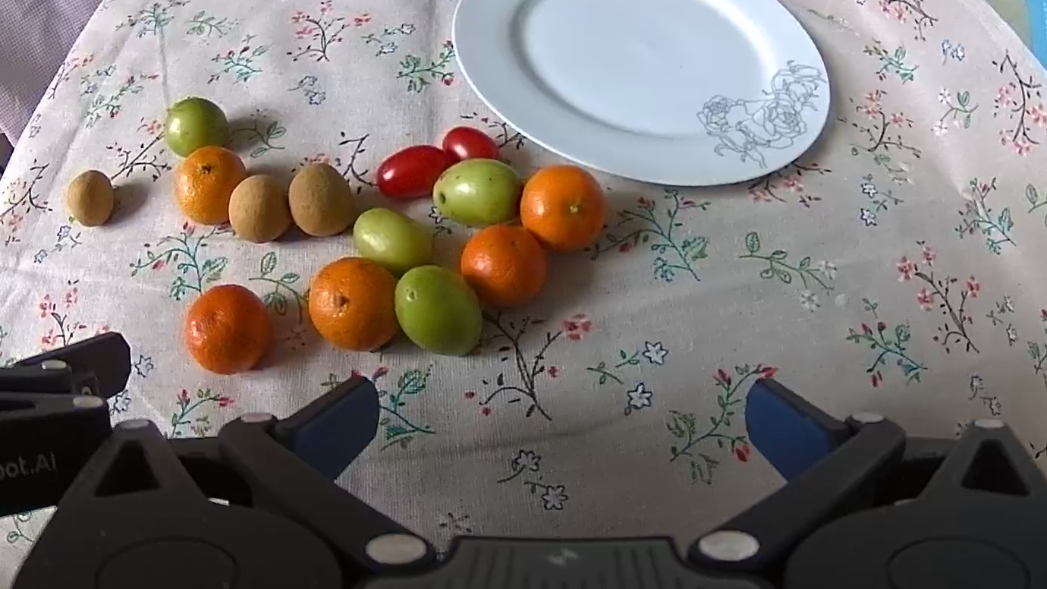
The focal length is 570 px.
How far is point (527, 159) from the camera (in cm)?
24.8
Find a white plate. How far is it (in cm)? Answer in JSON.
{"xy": [638, 60], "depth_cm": 28.5}
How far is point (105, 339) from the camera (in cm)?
12.6
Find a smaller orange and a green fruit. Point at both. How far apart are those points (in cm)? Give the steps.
Smaller orange: at (503, 262), depth ≈ 19.3 cm
Green fruit: at (436, 303), depth ≈ 17.6 cm
Gap across the image ≈ 2.3 cm
Depth gap = 19.3 − 17.6 = 1.7 cm
Total distance = √(gap across the image² + depth gap²) = √(2.3² + 1.7²) = 2.9 cm
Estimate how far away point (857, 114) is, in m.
0.290
